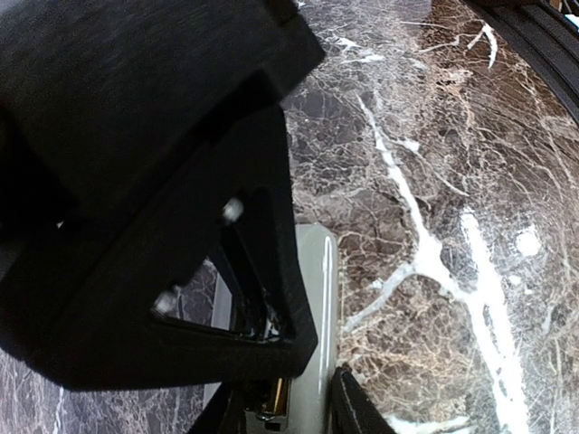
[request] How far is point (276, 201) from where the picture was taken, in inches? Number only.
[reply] 2.7
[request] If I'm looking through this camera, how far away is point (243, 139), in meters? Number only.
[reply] 0.055
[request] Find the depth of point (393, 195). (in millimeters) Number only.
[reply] 131
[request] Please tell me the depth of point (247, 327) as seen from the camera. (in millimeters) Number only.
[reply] 95
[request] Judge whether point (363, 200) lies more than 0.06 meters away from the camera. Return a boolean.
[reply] true
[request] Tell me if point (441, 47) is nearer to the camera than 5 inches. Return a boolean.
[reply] false
